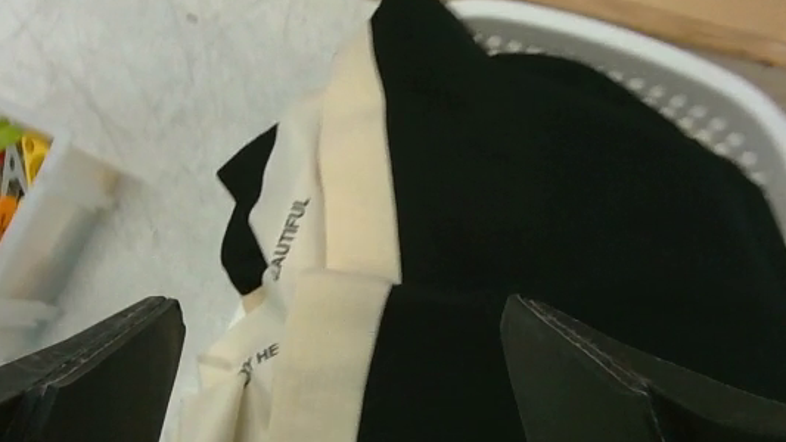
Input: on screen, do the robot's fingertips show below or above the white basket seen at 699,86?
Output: below
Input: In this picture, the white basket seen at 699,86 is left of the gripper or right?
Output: right
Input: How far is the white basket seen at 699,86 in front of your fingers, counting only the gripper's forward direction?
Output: 0.164 m
